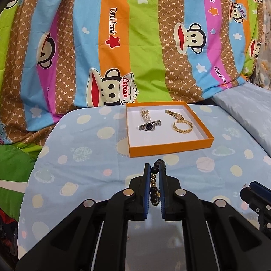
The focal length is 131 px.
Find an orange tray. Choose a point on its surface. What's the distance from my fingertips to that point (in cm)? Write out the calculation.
Where the fingertips would meet: pixel (154, 167), depth ≈ 13.1 cm
Orange tray: pixel (171, 147), depth ≈ 28.3 cm
Forward = object depth - fingertip depth = 28.3 - 13.1 = 15.2 cm
Right of the fingertips ≈ 3.8 cm
Down from the fingertips ≈ -0.4 cm
Distance = √(forward² + right² + down²) = √(15.2² + 3.8² + (-0.4)²) = 15.7 cm
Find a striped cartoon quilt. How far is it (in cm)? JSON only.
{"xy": [133, 58], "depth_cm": 47.9}
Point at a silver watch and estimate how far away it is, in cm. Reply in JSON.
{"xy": [150, 125], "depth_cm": 35.3}
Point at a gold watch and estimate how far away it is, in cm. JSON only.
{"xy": [174, 113], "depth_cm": 41.9}
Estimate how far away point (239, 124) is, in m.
0.411
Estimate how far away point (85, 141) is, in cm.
30.9
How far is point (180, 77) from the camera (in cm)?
54.3
